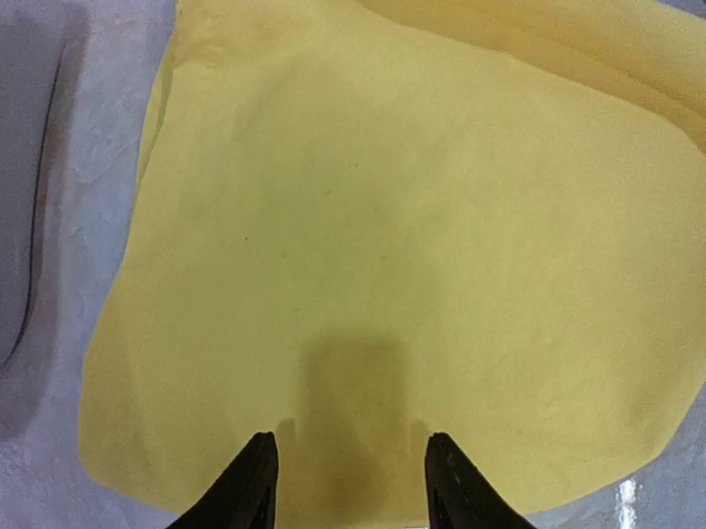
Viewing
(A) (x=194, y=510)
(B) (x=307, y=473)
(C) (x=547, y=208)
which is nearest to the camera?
(A) (x=194, y=510)

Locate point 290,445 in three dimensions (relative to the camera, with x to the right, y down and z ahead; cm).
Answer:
(-2.3, 7.3, 13.2)

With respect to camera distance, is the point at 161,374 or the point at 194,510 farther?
the point at 161,374

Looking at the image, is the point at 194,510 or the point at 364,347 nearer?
the point at 194,510

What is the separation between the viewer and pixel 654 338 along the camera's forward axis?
0.13 meters

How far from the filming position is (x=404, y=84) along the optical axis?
0.17 metres

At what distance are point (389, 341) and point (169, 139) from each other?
0.453 ft

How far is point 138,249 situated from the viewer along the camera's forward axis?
0.15 m

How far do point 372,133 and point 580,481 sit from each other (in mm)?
173

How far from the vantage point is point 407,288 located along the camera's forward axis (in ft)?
0.48

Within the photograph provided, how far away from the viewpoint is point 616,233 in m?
0.14

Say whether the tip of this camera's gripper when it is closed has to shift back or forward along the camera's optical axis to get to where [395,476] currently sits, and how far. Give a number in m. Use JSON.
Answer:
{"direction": "forward", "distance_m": 0.030}

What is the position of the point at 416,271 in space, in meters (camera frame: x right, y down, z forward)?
(0.026, 0.005, 0.149)

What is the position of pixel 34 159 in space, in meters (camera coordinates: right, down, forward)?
(-0.193, -0.061, 0.168)

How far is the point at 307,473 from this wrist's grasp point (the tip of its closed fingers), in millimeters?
49

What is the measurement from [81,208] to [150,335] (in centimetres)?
9.5

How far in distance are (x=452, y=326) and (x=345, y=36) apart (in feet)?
0.50

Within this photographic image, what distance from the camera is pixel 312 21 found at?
17.3 centimetres

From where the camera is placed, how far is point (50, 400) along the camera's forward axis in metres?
0.15

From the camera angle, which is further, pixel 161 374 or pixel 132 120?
pixel 132 120

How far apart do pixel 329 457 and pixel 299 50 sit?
19.0 cm

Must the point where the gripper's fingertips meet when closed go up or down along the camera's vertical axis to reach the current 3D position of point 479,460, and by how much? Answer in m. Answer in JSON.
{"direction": "down", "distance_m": 0.023}

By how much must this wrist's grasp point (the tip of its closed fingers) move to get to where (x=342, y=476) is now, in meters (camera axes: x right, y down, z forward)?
(-0.003, 0.030, 0.033)

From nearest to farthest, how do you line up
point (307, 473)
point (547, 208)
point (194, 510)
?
point (194, 510)
point (307, 473)
point (547, 208)

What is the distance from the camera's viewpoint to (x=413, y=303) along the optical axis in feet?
0.48

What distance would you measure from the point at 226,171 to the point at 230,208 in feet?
0.06

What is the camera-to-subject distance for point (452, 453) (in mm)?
79
